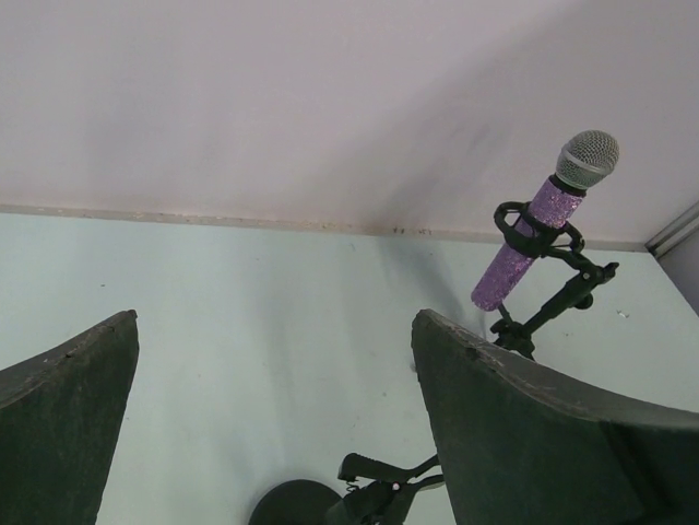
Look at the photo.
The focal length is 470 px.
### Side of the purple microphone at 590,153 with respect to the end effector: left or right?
right

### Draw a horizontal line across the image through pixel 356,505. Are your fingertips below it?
no

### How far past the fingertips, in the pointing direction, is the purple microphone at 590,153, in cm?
28.9 cm

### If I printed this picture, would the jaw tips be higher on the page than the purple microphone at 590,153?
no

